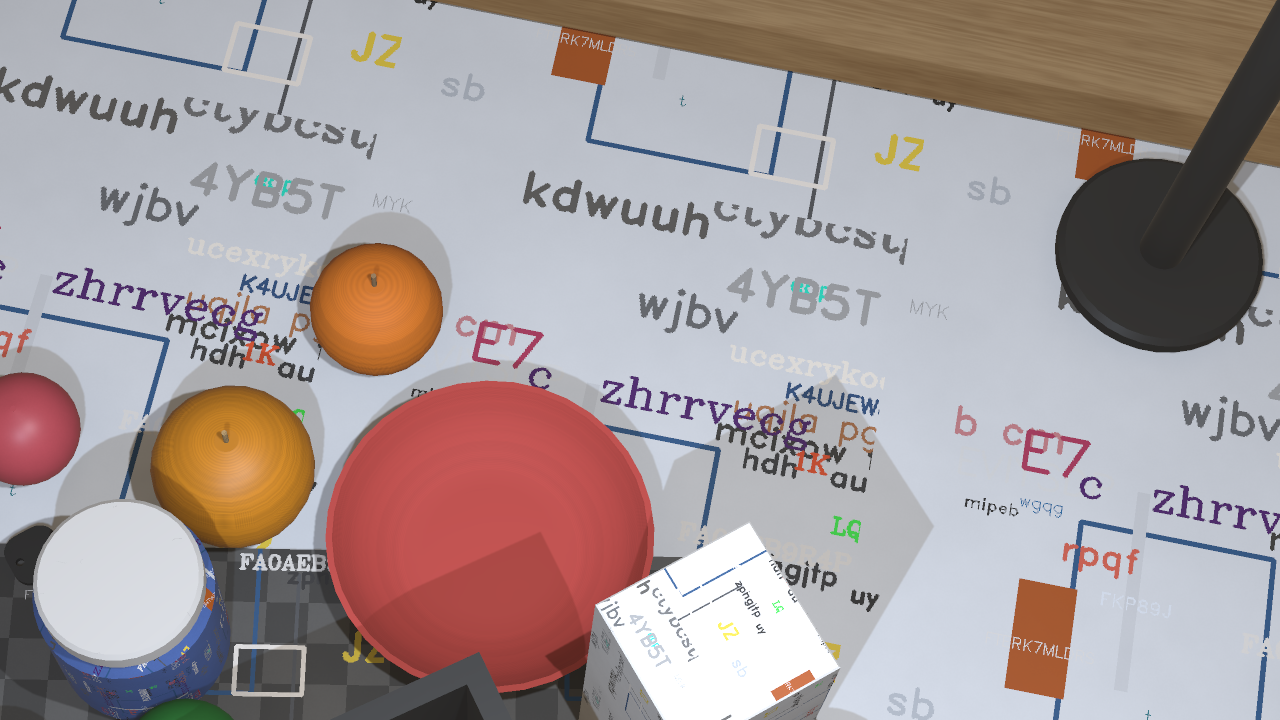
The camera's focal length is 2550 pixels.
What is the Euclidean distance between the ball at pixel (35, 428) and the jar at pixel (130, 607)? Use inches.

5.0 inches

Check whether the distance from the camera to the ball at pixel (35, 428) exceeds 23 inches. Answer yes or no.

yes

From where this photo was taken, how far away is the bowl at pixel (487, 531)? Use inches.

48.1 inches

does pixel (679, 34) sit closer to the lens than pixel (386, 472) does
Answer yes or no.

no

